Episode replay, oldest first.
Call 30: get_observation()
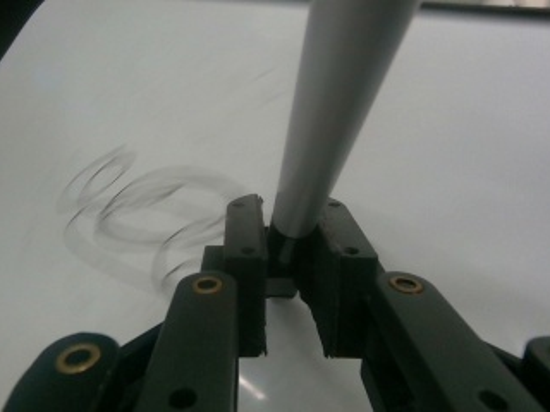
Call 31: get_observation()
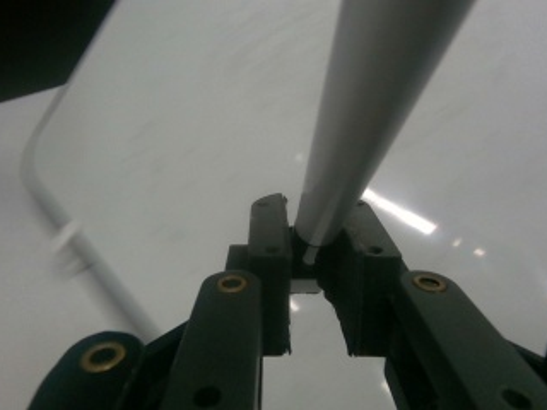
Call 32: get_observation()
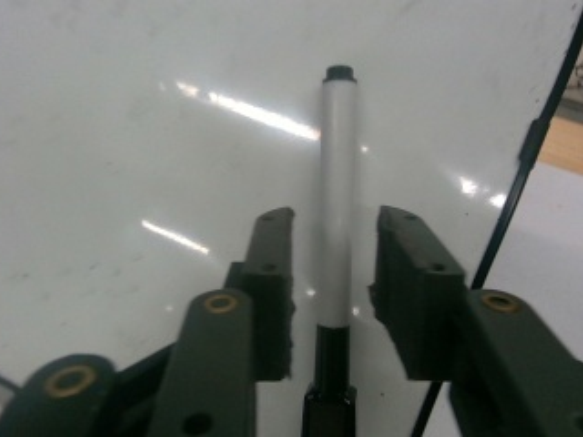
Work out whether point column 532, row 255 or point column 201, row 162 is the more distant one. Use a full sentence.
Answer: Looking at point column 532, row 255 and point column 201, row 162, the one further back is point column 532, row 255.
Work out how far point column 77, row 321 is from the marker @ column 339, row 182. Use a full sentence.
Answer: The Euclidean distance from point column 77, row 321 to the marker @ column 339, row 182 measures 109 mm.
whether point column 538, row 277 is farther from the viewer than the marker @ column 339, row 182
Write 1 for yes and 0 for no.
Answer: 1
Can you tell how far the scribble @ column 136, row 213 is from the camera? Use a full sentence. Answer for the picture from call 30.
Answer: Looking through the camera, the scribble @ column 136, row 213 is about 153 mm away.
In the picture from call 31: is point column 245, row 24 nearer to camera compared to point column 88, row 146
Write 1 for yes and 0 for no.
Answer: 1
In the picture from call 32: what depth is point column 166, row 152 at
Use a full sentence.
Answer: The depth of point column 166, row 152 is 133 mm.
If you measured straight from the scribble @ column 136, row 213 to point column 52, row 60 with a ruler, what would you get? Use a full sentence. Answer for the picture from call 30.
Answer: The Euclidean distance from the scribble @ column 136, row 213 to point column 52, row 60 measures 145 mm.
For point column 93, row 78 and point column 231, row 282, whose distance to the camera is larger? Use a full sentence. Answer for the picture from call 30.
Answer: As for point column 93, row 78 and point column 231, row 282, the farther away is point column 93, row 78.
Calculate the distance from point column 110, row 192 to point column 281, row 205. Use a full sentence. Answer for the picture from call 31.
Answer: Taking depth into account, point column 110, row 192 and point column 281, row 205 are 181 mm apart.
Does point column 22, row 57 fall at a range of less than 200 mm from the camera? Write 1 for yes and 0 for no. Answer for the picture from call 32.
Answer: 1
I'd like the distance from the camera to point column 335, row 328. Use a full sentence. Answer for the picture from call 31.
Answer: The z-distance from the camera to point column 335, row 328 is 152 mm.
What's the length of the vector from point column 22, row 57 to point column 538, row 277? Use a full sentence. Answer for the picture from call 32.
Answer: Point column 22, row 57 and point column 538, row 277 are 272 mm apart.
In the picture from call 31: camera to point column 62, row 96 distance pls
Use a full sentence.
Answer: The z-distance from the camera to point column 62, row 96 is 312 mm.
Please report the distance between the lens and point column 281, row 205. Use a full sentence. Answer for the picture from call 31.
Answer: From the lens, point column 281, row 205 is about 104 mm away.
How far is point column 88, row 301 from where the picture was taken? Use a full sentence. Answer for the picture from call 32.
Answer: The distance between the lens and point column 88, row 301 is 141 mm.
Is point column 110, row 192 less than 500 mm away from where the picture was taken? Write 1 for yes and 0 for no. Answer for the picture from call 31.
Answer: 1
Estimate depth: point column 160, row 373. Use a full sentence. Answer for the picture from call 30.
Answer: Point column 160, row 373 sits 50 mm from the camera.
